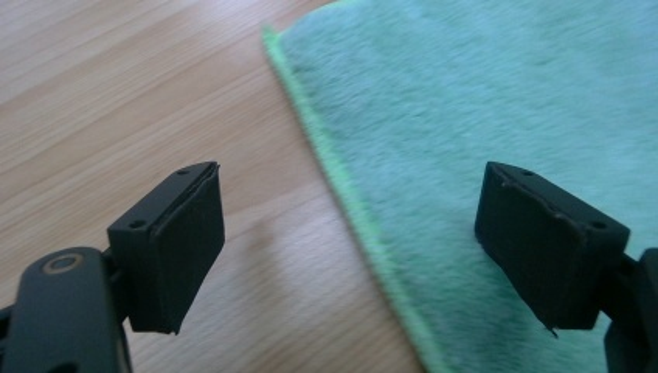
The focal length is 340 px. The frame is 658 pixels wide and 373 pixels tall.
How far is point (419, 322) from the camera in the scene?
109mm

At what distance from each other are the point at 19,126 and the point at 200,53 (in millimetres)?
85

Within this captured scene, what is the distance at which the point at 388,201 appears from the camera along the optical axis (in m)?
0.124

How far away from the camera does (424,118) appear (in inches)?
5.35

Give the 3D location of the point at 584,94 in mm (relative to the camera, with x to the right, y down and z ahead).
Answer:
(104, -38, 136)

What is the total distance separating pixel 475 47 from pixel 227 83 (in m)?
0.111

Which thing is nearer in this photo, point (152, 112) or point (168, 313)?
point (168, 313)

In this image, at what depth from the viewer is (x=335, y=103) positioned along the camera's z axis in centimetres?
14.1

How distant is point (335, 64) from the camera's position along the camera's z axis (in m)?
0.149

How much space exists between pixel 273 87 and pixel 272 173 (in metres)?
0.040

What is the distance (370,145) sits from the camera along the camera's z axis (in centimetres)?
13.3

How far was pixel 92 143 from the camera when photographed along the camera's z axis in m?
0.142

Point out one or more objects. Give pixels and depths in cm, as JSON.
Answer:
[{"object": "cloth", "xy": [480, 117], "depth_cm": 13.5}]

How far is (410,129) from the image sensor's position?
5.30 inches

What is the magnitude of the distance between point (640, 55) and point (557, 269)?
13.0 cm

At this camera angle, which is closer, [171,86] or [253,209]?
[253,209]

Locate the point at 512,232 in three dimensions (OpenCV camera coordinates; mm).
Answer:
(48, 12, 87)

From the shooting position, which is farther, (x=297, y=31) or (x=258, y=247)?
(x=297, y=31)
